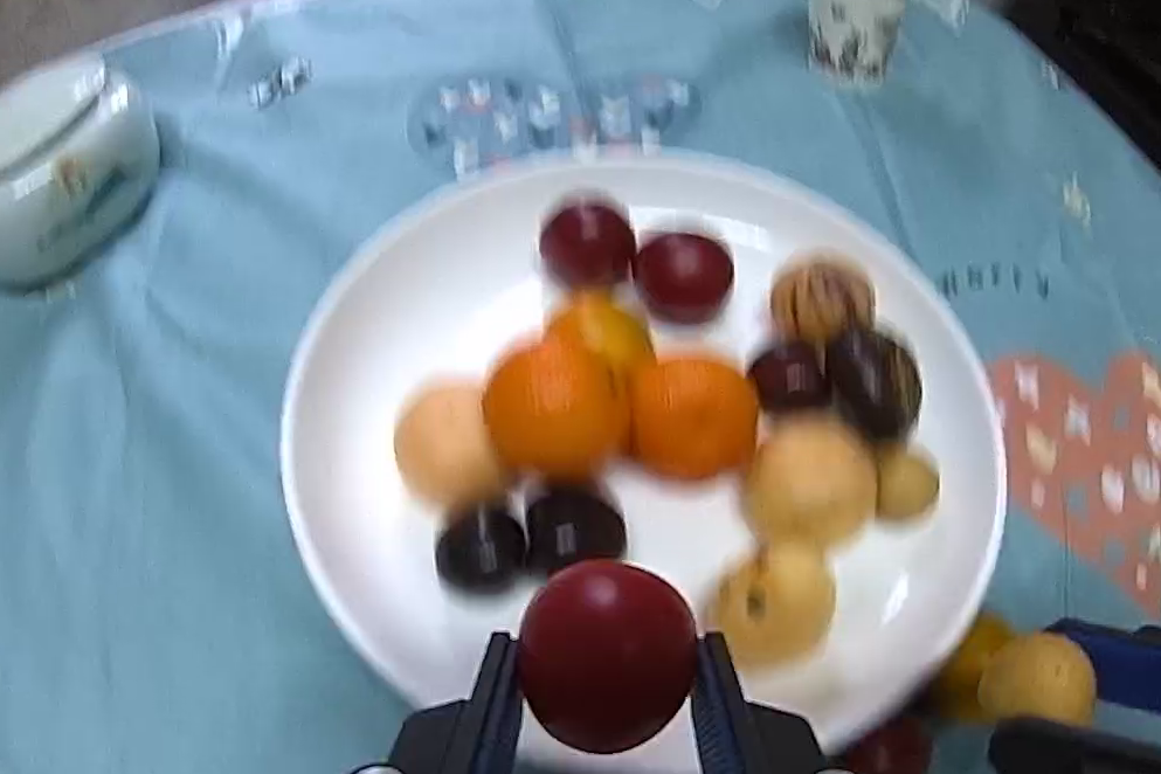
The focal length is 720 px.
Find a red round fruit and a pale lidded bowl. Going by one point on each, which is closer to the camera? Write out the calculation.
Red round fruit: at (608, 657), depth: about 10.9 cm
Pale lidded bowl: at (55, 184), depth: about 25.2 cm
Comparison: 10.9 < 25.2
Closer to the camera: red round fruit
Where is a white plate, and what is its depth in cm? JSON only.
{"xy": [371, 382], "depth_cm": 25.3}
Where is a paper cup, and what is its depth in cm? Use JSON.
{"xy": [856, 14], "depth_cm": 35.7}
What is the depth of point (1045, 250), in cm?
33.2
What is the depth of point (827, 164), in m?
0.355
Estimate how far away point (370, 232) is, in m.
0.312
